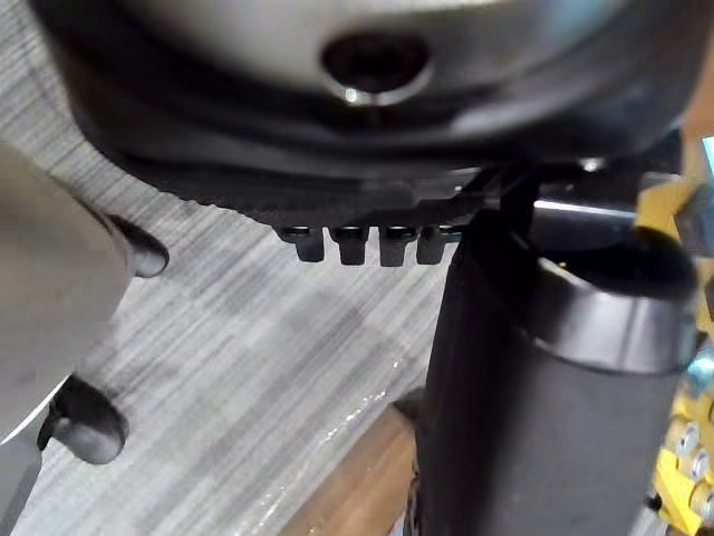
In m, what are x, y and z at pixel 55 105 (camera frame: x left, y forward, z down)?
(0.451, 0.462, -0.255)

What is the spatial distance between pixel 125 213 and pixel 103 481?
1.480 ft

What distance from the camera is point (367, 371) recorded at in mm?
712

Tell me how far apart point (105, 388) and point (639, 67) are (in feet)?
2.31

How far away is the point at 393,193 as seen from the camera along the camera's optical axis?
6.1 cm

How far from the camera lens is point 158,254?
0.52 m

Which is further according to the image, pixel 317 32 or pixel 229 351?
pixel 229 351

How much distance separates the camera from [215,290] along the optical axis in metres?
0.57

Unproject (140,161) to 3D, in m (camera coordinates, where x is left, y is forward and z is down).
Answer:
(0.036, 0.052, -0.019)

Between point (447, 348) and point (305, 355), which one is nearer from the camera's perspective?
point (447, 348)

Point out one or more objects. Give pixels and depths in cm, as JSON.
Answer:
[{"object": "board", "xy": [347, 496], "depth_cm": 61.6}]

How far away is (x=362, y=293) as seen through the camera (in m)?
0.67

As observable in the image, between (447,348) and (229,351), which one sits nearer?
(447,348)

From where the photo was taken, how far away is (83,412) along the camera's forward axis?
20.06 inches

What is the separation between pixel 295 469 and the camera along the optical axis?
0.69m

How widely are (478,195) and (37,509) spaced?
831mm

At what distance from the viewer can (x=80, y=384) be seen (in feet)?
1.71

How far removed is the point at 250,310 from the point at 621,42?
0.62 meters
